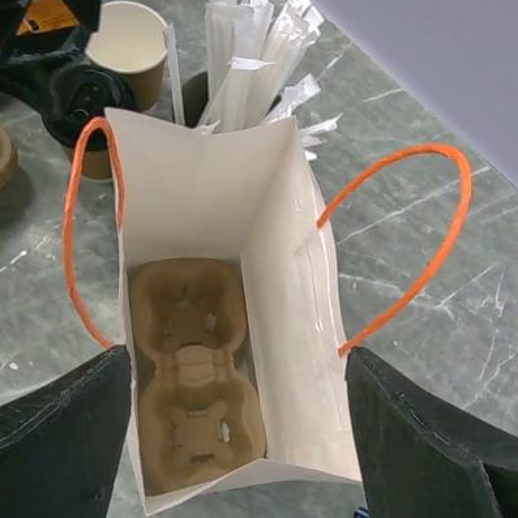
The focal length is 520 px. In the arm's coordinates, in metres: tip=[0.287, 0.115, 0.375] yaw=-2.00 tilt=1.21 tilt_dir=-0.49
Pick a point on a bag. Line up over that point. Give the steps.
Bag: at (235, 198)
Where the gripper would land: (192, 435)
Gap right in the image ≈ 0.018 m
Gap up in the image ≈ 0.167 m
Image right, in the arm's axes = (cos(yaw), sin(yaw)) = (cos(-2.00), sin(-2.00)) = (-0.416, -0.909)
Image up, in the arm's axes = (-sin(yaw), cos(yaw)) = (0.909, -0.416)
Move = gap right × image right + gap up × image up = 0.018 × (-0.416, -0.909) + 0.167 × (0.909, -0.416) = (0.144, -0.086) m
New position = tip + move = (0.287, 0.115) + (0.144, -0.086) = (0.431, 0.029) m
Length of the move = √(0.144² + (-0.086)²) = 0.168 m
Already lined up (within 0.02 m)? 0.168 ≥ 0.02, so no
